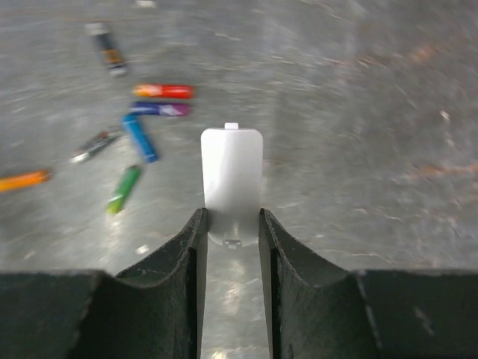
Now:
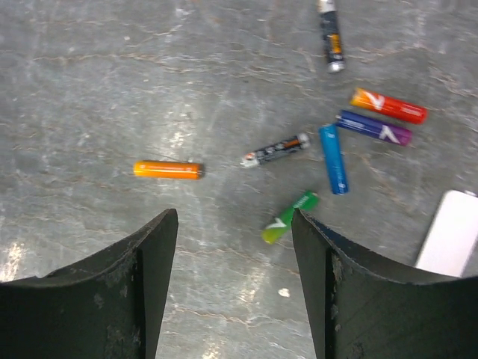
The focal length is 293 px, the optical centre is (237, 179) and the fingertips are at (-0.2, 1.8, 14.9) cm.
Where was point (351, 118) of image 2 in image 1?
[145, 106]
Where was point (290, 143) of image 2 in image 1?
[105, 135]
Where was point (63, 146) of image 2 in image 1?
out of view
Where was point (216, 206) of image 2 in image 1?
[69, 198]
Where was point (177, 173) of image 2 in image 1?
[29, 181]
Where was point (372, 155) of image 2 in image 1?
[168, 129]
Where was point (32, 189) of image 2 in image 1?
out of view
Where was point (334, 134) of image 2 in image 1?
[134, 121]
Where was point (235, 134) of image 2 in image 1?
[65, 140]
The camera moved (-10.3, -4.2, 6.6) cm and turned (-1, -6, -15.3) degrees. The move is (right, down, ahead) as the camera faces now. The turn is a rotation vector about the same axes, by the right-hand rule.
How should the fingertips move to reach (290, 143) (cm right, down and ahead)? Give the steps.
In image 1: (105, 135)
Lens distortion: small
Without the rotation = (105, 135) rotated by (1, 6, 15.3) degrees = (156, 103)
Parallax in x = 156 - 290 = -134 px
Pixels from centre = 156 - 237 = -81 px
Depth = (focal length · move right - pixels from centre · move ahead) / parallax = (293 · (-10.3) - (-81) · 6.6) / (-134) = (-3017.9 - (-534.6)) / (-134) = -2483.3 / (-134) = 18.5 cm
Right of the camera = (x - centre x) · depth / focal length = (290 - 237) · 18.5 / 293 = 3.3 cm
Down from the camera = (y - centre y) · depth / focal length = (143 - 179) · 18.5 / 293 = -2.3 cm
Offset = (right, down, depth) - fingertips = (3.3, -2.3, 18.5) - (-0.2, 1.8, 14.9) = (3.5, -4.1, 3.6) cm
If I closed now, would that point be between the fingertips? no
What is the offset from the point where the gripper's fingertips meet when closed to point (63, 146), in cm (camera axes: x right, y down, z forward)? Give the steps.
In image 1: out of view, so can't triangulate
Depth by eye ≈ 20.3 cm
Right of the camera ≈ -12.2 cm
Down from the camera ≈ -2.4 cm
Offset = (right, down, depth) - fingertips = (-12.2, -2.4, 20.3) - (-0.2, 1.8, 14.9) = (-12.0, -4.2, 5.4) cm
If I closed now, would that point be between the fingertips? no
